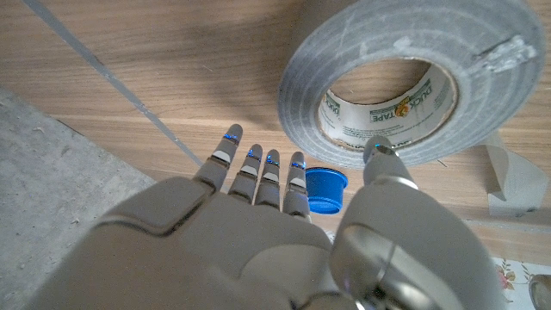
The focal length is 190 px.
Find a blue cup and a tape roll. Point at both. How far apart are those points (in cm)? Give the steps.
Blue cup: at (325, 180), depth ≈ 29.4 cm
Tape roll: at (479, 40), depth ≈ 7.4 cm
Difference in the image plane ≈ 7.0 cm
Depth difference = 29.4 − 7.4 = 22.0 cm
Total distance = √(difference in the image plane² + depth difference²) = √(7.0² + 22.0²) = 23.1 cm
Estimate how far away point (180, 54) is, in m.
0.172
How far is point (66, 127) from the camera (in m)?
0.344
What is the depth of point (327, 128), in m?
0.148
